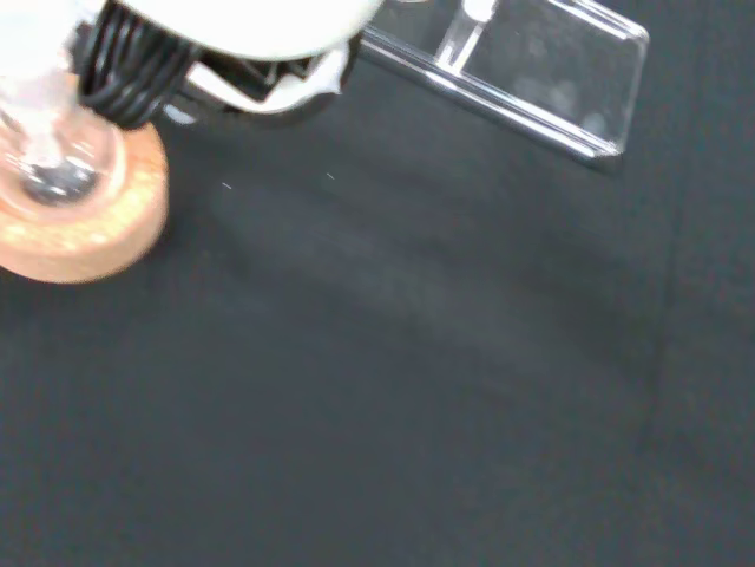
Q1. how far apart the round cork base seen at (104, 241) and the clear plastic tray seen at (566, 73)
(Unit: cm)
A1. Roughly 26 cm in a straight line.

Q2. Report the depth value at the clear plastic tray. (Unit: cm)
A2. Around 40 cm.

